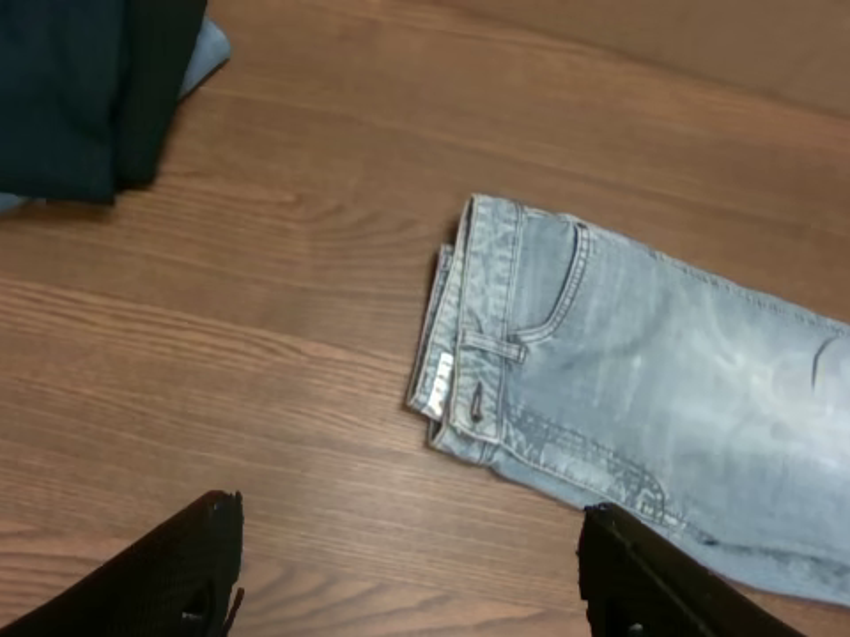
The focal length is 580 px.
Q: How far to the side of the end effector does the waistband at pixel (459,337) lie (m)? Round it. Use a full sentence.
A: Measured left/right from the fingertips, the waistband at pixel (459,337) sits 0.03 m right.
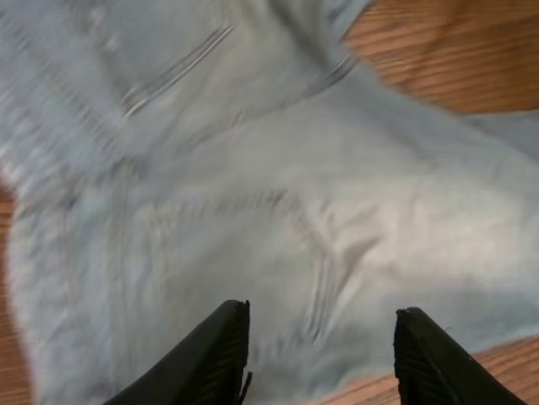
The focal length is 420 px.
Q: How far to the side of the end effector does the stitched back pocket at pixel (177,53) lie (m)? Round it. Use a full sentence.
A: Measured left/right from the fingertips, the stitched back pocket at pixel (177,53) sits 0.13 m left.
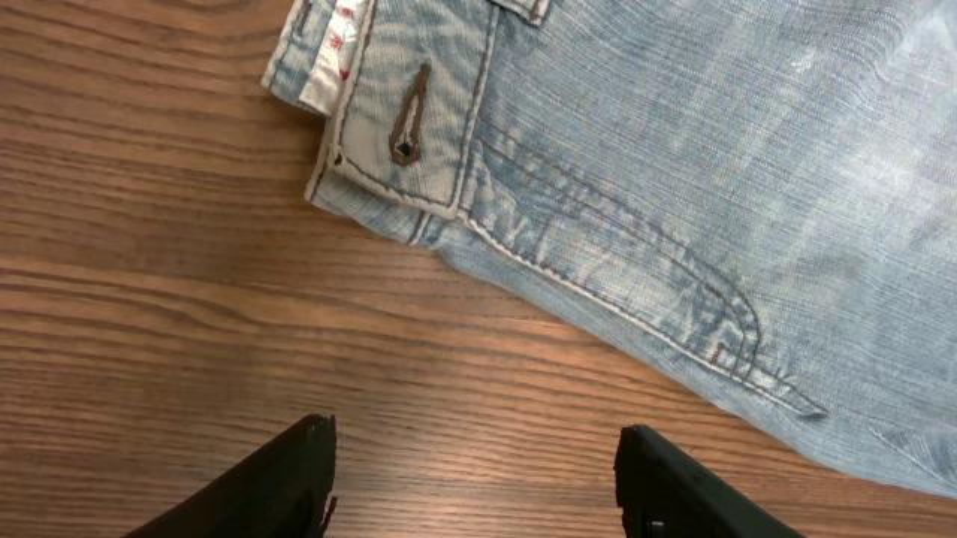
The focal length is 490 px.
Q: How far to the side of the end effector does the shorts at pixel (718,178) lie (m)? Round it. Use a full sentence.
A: Measured left/right from the fingertips, the shorts at pixel (718,178) sits 0.09 m right.
